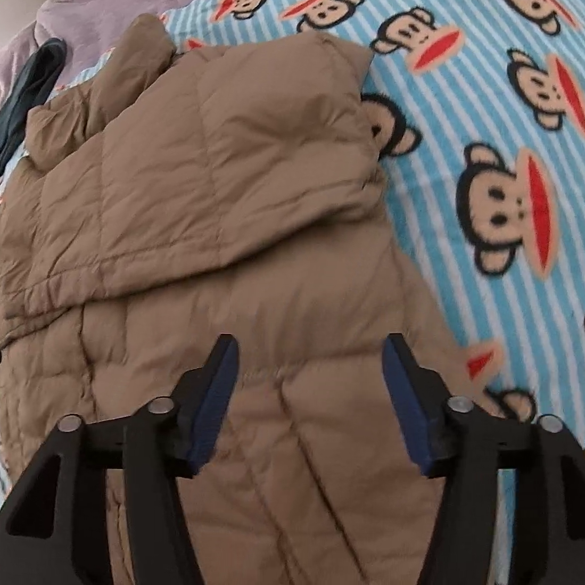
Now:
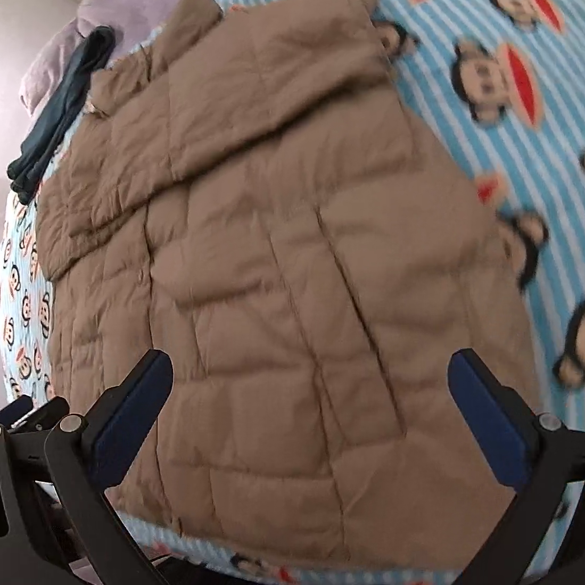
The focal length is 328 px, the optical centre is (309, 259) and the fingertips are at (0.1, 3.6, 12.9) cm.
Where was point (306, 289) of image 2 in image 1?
[267, 469]
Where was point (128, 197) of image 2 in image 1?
[60, 297]
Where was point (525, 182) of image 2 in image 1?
[522, 351]
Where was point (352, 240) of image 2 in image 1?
[320, 431]
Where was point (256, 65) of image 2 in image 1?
[206, 155]
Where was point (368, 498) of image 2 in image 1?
out of view
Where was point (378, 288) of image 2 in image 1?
[347, 481]
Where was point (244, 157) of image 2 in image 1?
[189, 289]
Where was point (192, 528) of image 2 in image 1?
out of view
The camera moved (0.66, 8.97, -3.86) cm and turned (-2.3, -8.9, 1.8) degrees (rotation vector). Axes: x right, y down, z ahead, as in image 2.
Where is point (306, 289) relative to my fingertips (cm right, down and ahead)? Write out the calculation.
Match in image 1: (267, 469)
Lens distortion: too large to triangulate
Estimated depth ≈ 19.6 cm
Right of the camera = (x − centre x) × depth / focal length = (306 − 309) × 19.6 / 328 = -0.2 cm
Down from the camera = (y − centre y) × depth / focal length = (289 − 259) × 19.6 / 328 = 1.8 cm
Offset = (right, down, depth) − fingertips = (-0.2, 1.8, 19.6) − (0.1, 3.6, 12.9) = (-0.3, -1.8, 6.7) cm
Between the fingers? no
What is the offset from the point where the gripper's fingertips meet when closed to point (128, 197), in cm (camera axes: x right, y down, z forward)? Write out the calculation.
Match in image 1: (60, 297)
Lens distortion: too large to triangulate
Estimated depth ≈ 28.9 cm
Right of the camera ≈ -18.3 cm
Down from the camera ≈ -6.2 cm
Offset = (right, down, depth) − fingertips = (-18.3, -6.2, 28.9) − (0.1, 3.6, 12.9) = (-18.4, -9.8, 16.0) cm
Between the fingers? no
